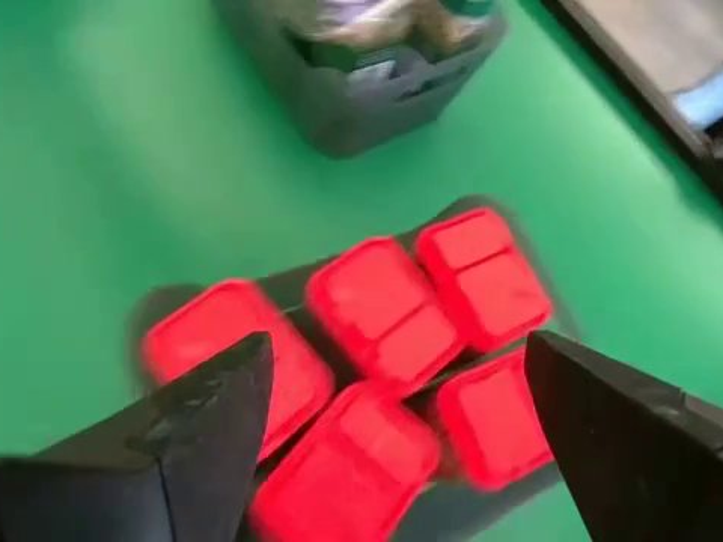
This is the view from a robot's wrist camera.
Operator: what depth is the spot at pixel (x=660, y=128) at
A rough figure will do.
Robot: The spot at pixel (x=660, y=128) sits about 44 cm away.
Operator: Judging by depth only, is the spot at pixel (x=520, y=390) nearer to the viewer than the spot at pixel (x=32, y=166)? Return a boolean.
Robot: true
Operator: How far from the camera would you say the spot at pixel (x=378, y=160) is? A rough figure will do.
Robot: That's 35 cm.
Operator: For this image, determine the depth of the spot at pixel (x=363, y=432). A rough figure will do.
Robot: Roughly 19 cm from the viewpoint.
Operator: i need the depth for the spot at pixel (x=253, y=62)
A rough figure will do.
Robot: It's 36 cm away.
